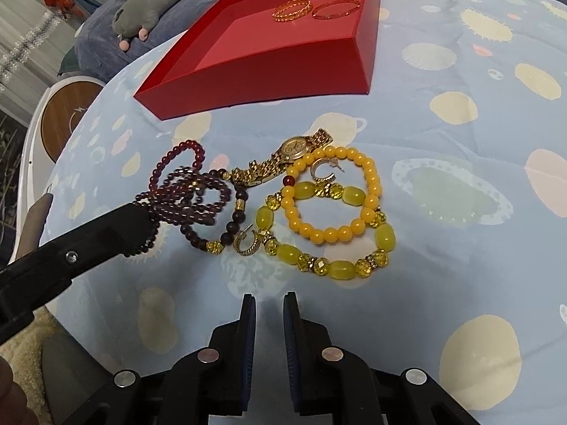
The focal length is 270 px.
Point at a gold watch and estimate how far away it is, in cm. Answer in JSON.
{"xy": [294, 148], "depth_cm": 17.3}
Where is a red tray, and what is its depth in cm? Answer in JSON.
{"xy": [267, 53], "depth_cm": 15.9}
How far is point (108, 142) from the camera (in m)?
0.349
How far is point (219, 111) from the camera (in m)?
0.237
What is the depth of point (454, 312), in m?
0.102
